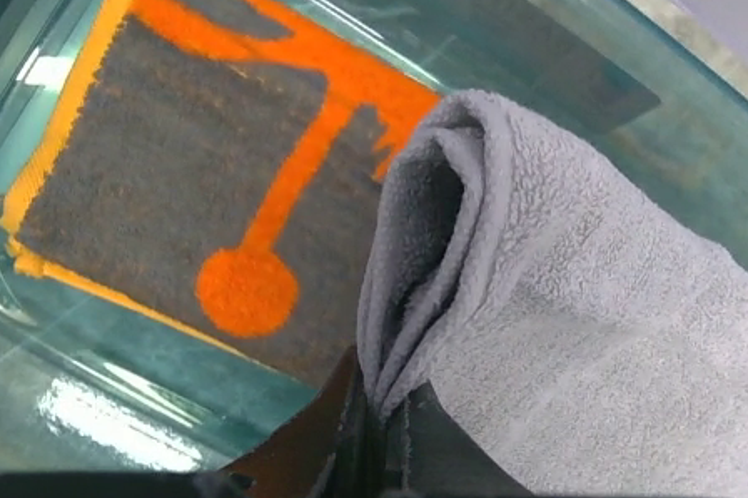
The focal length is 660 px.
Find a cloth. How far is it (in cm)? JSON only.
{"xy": [196, 189], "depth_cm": 25.5}
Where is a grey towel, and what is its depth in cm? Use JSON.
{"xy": [596, 341], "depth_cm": 16.2}
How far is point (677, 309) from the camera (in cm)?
16.5
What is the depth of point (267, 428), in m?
0.288
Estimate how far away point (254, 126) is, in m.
0.257
